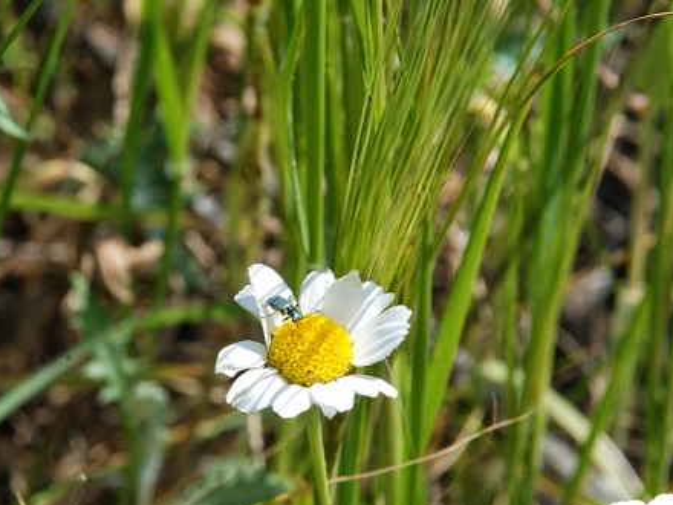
1. Which is closer to where the photo was taken from, the spot at column 552, row 260 or the white daisy flower at column 312, row 343? Answer in a sentence.
Of the spot at column 552, row 260 and the white daisy flower at column 312, row 343, the shallower in depth is the white daisy flower at column 312, row 343.
2. More than 0.9 m between the camera and the spot at column 659, row 452? Return a boolean.
false
3. Compare the spot at column 433, row 386 with the spot at column 104, row 335: which one is closer to the camera? Answer in a sentence.
Between the spot at column 433, row 386 and the spot at column 104, row 335, the one that comes first in depth is the spot at column 433, row 386.
4. Using depth, how far is the spot at column 104, row 335 from the white daisy flower at column 312, row 343? A rough figure will do. Answer in a sentence.
The segment joining the spot at column 104, row 335 and the white daisy flower at column 312, row 343 has a length of 0.18 m.
